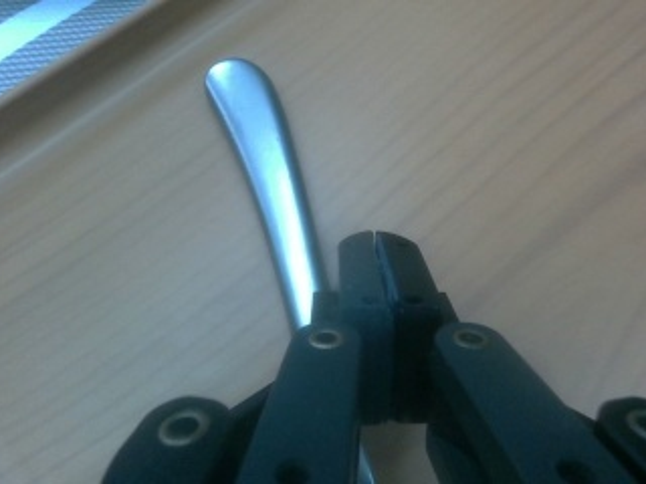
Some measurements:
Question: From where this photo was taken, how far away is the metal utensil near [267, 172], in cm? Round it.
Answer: Its depth is about 12 centimeters.

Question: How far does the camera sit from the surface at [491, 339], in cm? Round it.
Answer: Somewhere near 7 centimeters.

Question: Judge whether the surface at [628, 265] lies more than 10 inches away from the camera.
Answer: No.

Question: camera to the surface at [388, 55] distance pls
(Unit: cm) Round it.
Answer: About 14 centimeters.

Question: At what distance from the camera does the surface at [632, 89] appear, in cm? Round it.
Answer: 14 centimeters, roughly.

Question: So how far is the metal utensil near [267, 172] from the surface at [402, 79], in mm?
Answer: Best guess: 52 millimeters.

